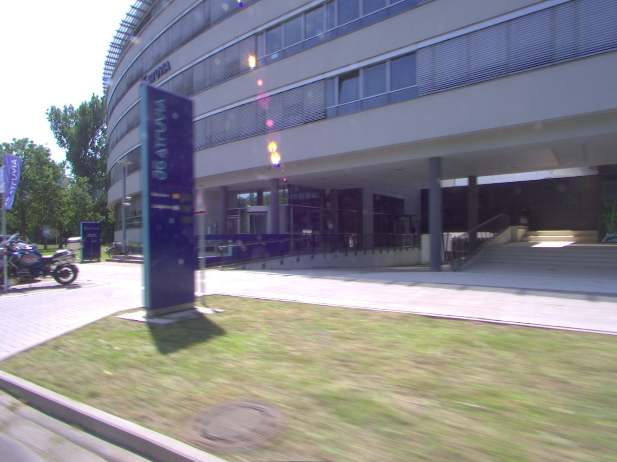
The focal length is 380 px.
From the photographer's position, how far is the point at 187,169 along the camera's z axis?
6.94m

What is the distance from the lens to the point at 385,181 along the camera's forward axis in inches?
825

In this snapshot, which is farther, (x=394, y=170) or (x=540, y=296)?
(x=394, y=170)

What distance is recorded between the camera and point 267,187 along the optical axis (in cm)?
2251

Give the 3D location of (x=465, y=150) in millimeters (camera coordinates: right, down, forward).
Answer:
(5684, -2822, 14008)

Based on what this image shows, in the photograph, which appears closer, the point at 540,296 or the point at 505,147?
the point at 540,296

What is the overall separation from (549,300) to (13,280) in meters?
13.6

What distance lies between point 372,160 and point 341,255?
660 centimetres

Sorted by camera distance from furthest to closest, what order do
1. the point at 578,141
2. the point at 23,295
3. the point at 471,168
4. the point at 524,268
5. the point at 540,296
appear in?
the point at 471,168 → the point at 524,268 → the point at 578,141 → the point at 23,295 → the point at 540,296

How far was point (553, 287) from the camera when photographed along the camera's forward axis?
9192mm

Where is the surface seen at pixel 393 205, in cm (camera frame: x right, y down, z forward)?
(710, -205, 3222)

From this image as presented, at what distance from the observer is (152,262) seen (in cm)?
629

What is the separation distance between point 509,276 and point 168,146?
11.0m

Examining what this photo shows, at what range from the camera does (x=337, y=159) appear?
17247mm

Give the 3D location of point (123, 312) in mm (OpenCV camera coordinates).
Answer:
(-3482, 1467, 6985)

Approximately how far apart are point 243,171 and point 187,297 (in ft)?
46.5

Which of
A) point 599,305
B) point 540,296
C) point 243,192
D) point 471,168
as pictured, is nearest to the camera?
point 599,305

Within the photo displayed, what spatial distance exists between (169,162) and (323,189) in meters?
18.0

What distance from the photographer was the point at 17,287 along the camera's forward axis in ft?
35.2

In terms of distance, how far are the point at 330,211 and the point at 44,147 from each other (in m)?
35.4

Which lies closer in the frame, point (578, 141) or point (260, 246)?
point (578, 141)

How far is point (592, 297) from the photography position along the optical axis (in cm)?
774

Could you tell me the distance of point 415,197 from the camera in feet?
110
